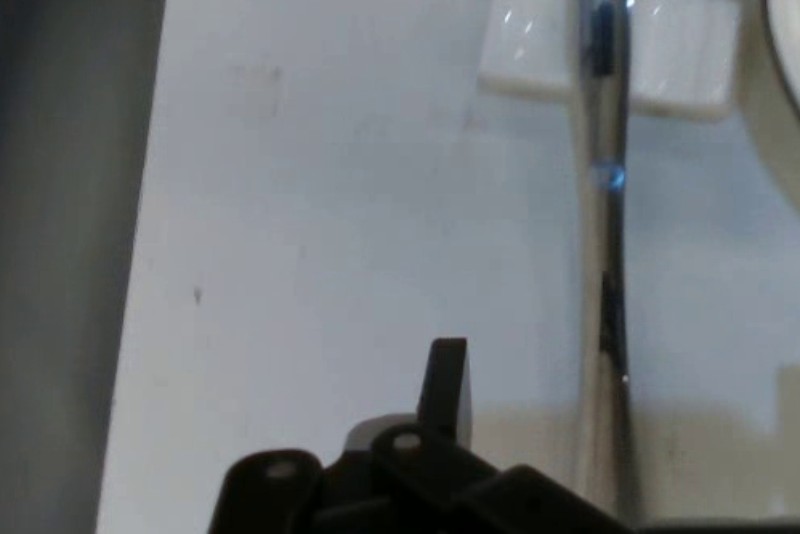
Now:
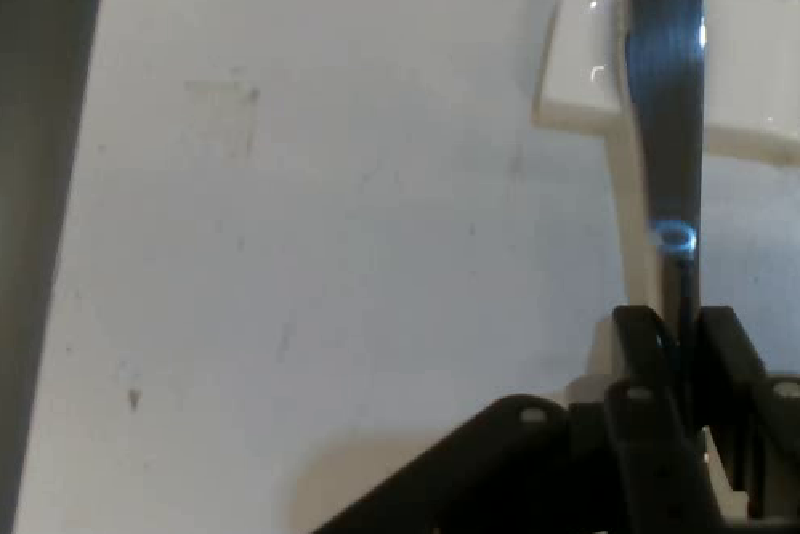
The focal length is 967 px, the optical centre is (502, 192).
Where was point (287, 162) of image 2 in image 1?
[302, 125]
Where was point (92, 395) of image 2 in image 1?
[168, 297]
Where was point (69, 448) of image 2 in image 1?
[153, 335]
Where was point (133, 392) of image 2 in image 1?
[197, 290]
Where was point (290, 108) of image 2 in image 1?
[303, 85]
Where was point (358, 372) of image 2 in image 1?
[355, 277]
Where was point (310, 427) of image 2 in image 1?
[321, 317]
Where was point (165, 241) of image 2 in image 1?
[216, 185]
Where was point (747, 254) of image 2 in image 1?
[632, 185]
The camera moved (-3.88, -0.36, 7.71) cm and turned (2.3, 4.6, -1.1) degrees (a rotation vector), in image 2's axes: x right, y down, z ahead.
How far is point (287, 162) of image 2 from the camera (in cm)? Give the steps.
In image 1: (302, 125)
Lens distortion: small
With the camera's turn undone = (302, 125) rotated by (-2.3, -4.6, 1.1) degrees = (221, 158)
Disparity in x = 221 − 287 = -66 px
Pixels from centre = 221 − 502 = -281 px
Depth = (focal length × move right − pixels from centre × move ahead) ÷ disparity = (967 × (-3.88) − (-281) × 7.71) ÷ (-66) = (-3751.96 − (-2166.51)) ÷ (-66) = -1585.45 ÷ (-66) = 24.0 cm
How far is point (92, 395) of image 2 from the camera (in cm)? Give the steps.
In image 1: (168, 297)
Lens distortion: small
With the camera's turn undone = (168, 297) rotated by (-2.3, -4.6, 1.1) degrees = (74, 333)
Disparity in y = 333 − 395 = -62 px
Pixels from centre = 333 − 192 = 141 px
Depth = (focal length × move down − pixels from centre × move ahead) ÷ disparity = (967 × (-0.36) − 141 × 7.71) ÷ (-62) = (-348.12 − 1087.11) ÷ (-62) = -1435.23 ÷ (-62) = 23.1 cm
